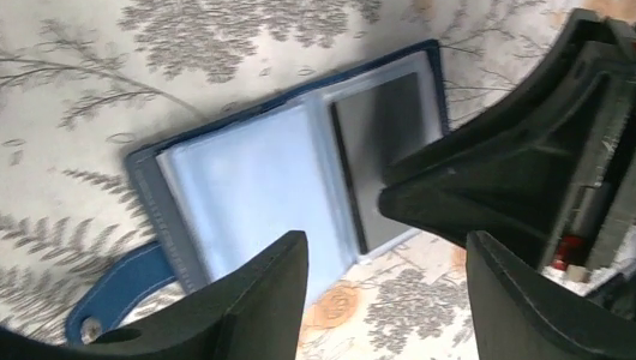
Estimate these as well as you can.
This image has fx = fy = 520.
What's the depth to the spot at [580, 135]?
18 centimeters.
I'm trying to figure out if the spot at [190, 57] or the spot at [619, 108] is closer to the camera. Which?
The spot at [619, 108].
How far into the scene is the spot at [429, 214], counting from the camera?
23 centimeters.
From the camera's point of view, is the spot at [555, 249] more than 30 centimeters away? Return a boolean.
False
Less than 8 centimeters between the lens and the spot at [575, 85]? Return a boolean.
False
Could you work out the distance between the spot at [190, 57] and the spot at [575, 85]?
15 centimeters.
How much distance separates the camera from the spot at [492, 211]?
21 centimeters.
